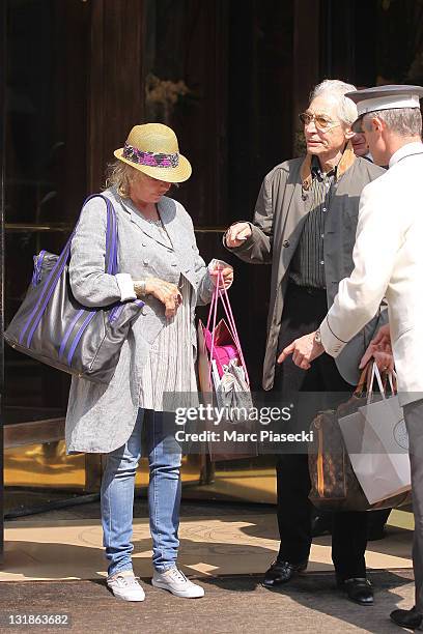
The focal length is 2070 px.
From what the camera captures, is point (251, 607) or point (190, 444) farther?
point (190, 444)

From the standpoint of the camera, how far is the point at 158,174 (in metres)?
7.53

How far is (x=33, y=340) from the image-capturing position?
7356 mm

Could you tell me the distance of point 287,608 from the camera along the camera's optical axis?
745cm

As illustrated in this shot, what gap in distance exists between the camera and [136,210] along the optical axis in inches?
305

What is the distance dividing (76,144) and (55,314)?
128 inches

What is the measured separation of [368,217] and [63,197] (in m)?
4.04

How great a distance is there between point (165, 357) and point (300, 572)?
110 cm

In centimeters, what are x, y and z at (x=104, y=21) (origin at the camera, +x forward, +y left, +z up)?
(1047, 54, 150)

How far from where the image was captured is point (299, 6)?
10398 millimetres

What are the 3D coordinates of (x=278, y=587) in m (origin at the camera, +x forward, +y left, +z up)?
(7.92, -0.26, -1.04)

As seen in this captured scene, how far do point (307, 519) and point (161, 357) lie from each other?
902 millimetres

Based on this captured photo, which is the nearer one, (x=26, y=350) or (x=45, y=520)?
(x=26, y=350)

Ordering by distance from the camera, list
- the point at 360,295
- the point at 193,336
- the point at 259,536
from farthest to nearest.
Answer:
the point at 259,536, the point at 193,336, the point at 360,295

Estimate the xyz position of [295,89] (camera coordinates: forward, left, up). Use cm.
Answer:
(1041, -43, 115)

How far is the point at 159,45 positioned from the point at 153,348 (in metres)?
3.31

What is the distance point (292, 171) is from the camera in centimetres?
809

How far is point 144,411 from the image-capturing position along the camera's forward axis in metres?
7.76

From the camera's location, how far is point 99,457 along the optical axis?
34.8 ft

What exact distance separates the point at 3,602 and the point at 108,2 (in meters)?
4.04

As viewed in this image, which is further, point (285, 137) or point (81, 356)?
point (285, 137)

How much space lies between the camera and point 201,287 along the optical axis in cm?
799

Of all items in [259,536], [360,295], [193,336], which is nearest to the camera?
[360,295]
